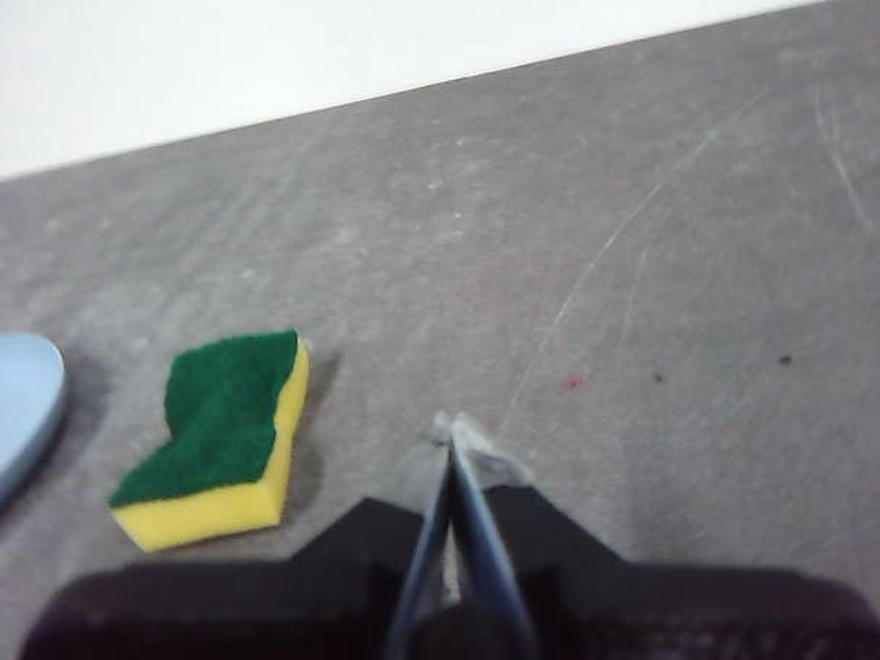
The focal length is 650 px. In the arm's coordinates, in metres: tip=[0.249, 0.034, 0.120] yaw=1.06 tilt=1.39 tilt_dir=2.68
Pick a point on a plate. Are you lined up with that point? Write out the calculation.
Plate: pixel (9, 414)
Going straight down, the gripper lands: below the picture
Offset right in the picture ≈ -0.286 m
Offset up in the picture ≈ 0.192 m
Picture right, in the arm's axes = (cos(yaw), sin(yaw)) = (cos(1.06), sin(1.06)) = (0.489, 0.872)
Picture up, in the arm's axes = (-sin(yaw), cos(yaw)) = (-0.872, 0.489)
Move = offset right * picture right + offset up * picture up = -0.286 * (0.489, 0.872) + 0.192 * (-0.872, 0.489) = (-0.307, -0.156) m
Target = tip + move = (0.249, 0.034) + (-0.307, -0.156) = (-0.058, -0.122) m
Length of the move = sqrt((-0.307)^2 + (-0.156)^2) = 0.344 m
Lined up (within 0.02 m)? 0.344 >= 0.02, so no
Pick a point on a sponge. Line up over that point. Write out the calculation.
Sponge: pixel (226, 435)
Going straight down, the gripper lands: below the picture
Offset right in the picture ≈ -0.116 m
Offset up in the picture ≈ 0.111 m
Picture right, in the arm's axes = (cos(yaw), sin(yaw)) = (cos(1.06), sin(1.06)) = (0.489, 0.872)
Picture up, in the arm's axes = (-sin(yaw), cos(yaw)) = (-0.872, 0.489)
Move = offset right * picture right + offset up * picture up = -0.116 * (0.489, 0.872) + 0.111 * (-0.872, 0.489) = (-0.154, -0.047) m
Target = tip + move = (0.249, 0.034) + (-0.154, -0.047) = (0.095, -0.013) m
Length of the move = sqrt((-0.154)^2 + (-0.047)^2) = 0.161 m
Lined up before moving (within 0.02 m)? 0.161 >= 0.02, so no
